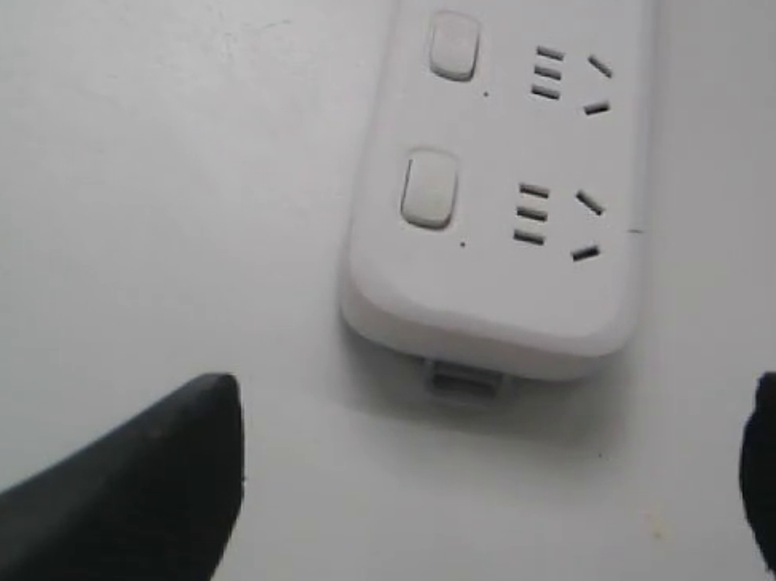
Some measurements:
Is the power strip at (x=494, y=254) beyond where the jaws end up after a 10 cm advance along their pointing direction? No
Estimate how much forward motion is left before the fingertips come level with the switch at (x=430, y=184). 7.6 cm
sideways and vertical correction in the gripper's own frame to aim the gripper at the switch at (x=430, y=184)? Left 1.6 cm / up 2.2 cm
